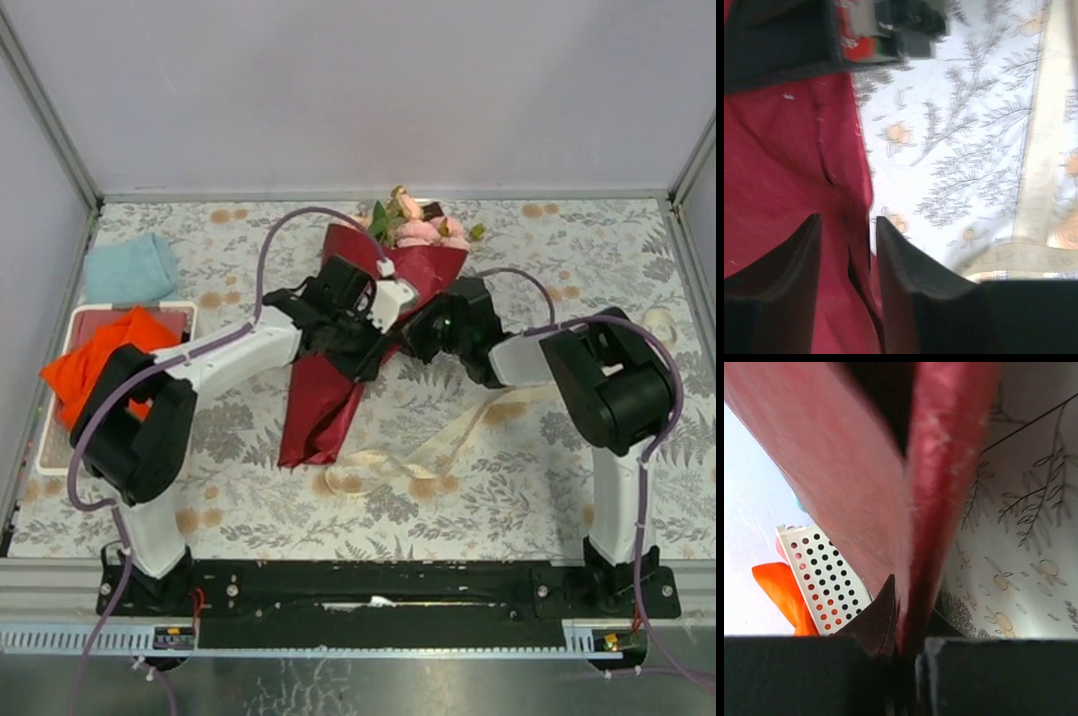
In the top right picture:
[request] Would the hand remain short of the cream strap @ x=1049, y=147 following a 0.1 m forward move along its axis?
Options: No | Yes
[reply] No
[request] Figure out whether the cream strap @ x=1049, y=147 lies left or right of the hand.
Options: left | right
[reply] right
